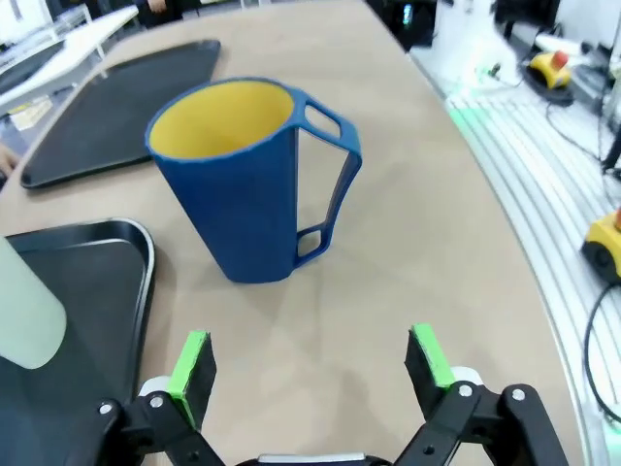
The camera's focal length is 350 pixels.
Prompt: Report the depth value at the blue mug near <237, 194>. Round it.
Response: Approx. 16 centimeters

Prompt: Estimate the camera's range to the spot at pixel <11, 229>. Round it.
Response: Approx. 31 centimeters

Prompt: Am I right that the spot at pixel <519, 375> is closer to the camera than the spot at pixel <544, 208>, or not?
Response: Yes

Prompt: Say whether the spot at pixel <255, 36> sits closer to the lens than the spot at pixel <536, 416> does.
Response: No

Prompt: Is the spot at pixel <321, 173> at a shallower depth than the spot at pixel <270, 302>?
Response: No

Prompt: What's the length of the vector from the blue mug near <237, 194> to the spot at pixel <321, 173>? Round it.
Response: Approx. 15 centimeters

